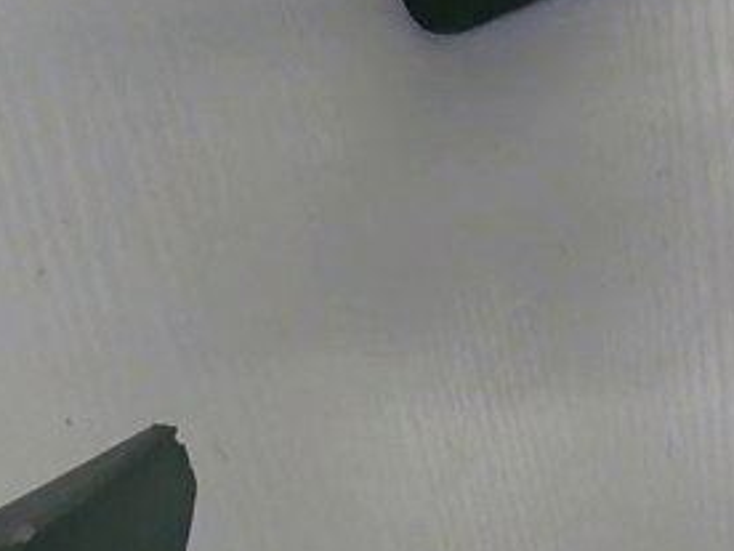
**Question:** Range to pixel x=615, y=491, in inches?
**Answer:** Roughly 10.8 inches

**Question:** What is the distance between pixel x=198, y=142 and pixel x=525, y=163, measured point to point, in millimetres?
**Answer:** Roughly 82 millimetres

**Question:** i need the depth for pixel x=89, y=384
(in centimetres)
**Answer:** Roughly 29.0 centimetres

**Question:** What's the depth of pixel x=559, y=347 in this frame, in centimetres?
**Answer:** Roughly 26.6 centimetres

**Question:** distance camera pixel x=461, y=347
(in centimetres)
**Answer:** Roughly 27.1 centimetres

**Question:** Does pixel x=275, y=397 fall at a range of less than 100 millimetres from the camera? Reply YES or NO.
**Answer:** NO

